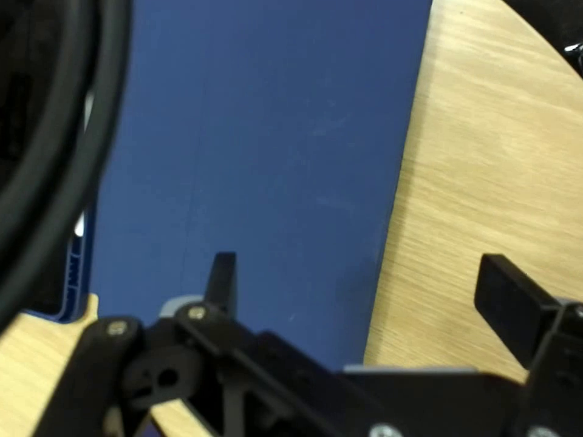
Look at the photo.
Any idea how far the surface at <333, 298> is from the surface at <478, 299>?
Answer: 12.4cm
Say whether the surface at <263, 346> is located less than 6cm from the camera that shot this.
Answer: no
distance from camera to the surface at <432, 334>?
Answer: 27.3cm
Give me the depth of the surface at <512, 334>.
Answer: 14.0cm
Let me know the depth of the surface at <129, 232>.
Answer: 30.4cm
What is the depth value of the surface at <478, 299>?
Answer: 16.3cm
